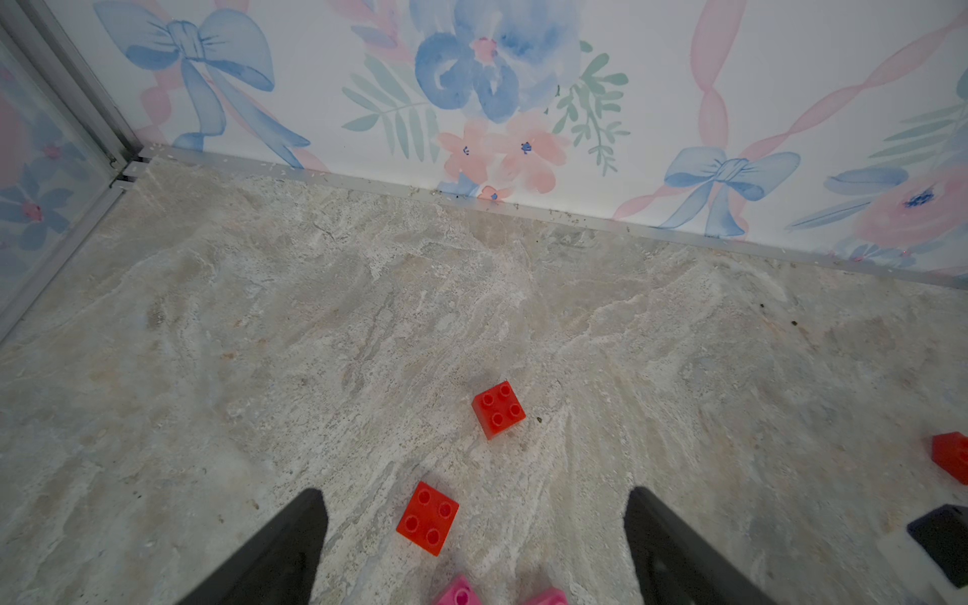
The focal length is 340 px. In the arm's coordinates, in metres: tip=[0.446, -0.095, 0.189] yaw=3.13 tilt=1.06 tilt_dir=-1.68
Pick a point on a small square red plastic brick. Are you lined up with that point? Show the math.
Small square red plastic brick: pixel (431, 509)
Going straight down, the gripper lands at: (439, 526)
Offset right in the picture ≈ -0.006 m
Offset up in the picture ≈ 0.009 m
Picture right, in the arm's axes = (cos(yaw), sin(yaw)) = (cos(3.13), sin(3.13)) = (-1.000, 0.012)
Picture up, in the arm's axes = (-sin(yaw), cos(yaw)) = (-0.012, -1.000)
Move = offset right · picture right + offset up · picture up = -0.006 · (-1.000, 0.012) + 0.009 · (-0.012, -1.000) = (0.006, -0.009) m
Target = tip + move = (0.446, -0.095) + (0.006, -0.009) = (0.452, -0.104) m
Distance to move = √(0.006² + (-0.009)²) = 0.011 m
Lined up (within 0.02 m)? 0.011 < 0.02, so yes
